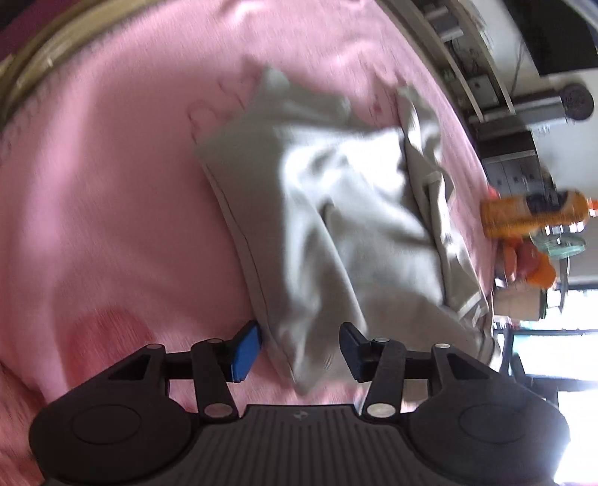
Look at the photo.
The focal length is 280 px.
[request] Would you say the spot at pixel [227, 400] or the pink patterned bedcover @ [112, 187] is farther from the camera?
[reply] the pink patterned bedcover @ [112, 187]
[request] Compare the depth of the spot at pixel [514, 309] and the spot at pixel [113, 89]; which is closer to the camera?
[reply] the spot at pixel [113, 89]
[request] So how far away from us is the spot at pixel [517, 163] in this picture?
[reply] roughly 170.5 centimetres
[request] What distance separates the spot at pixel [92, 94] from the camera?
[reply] roughly 9.9 centimetres
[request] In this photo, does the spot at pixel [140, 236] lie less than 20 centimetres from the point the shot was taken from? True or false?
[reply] true
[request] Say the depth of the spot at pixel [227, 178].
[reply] roughly 14.1 centimetres
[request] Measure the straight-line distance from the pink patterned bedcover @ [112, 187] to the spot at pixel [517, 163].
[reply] roughly 261.7 centimetres
